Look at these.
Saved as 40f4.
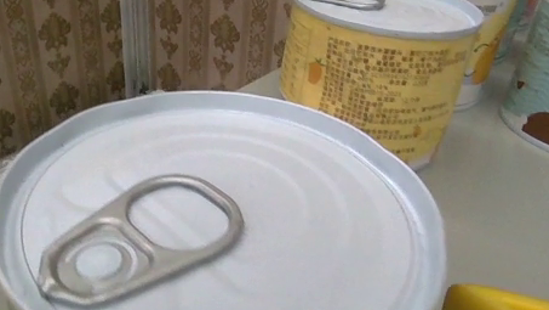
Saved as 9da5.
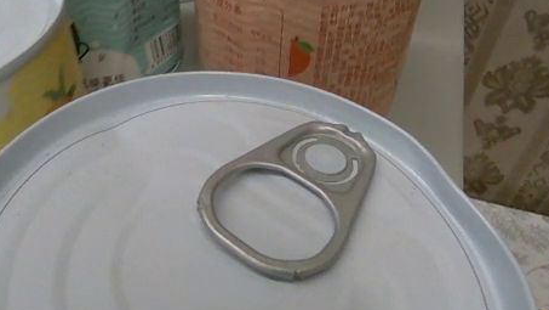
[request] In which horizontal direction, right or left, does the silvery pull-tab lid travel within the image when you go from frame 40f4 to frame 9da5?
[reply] Right
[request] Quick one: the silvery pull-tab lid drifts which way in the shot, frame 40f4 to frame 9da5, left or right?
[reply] Right
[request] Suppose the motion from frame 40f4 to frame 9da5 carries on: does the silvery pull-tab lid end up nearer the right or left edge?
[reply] Right
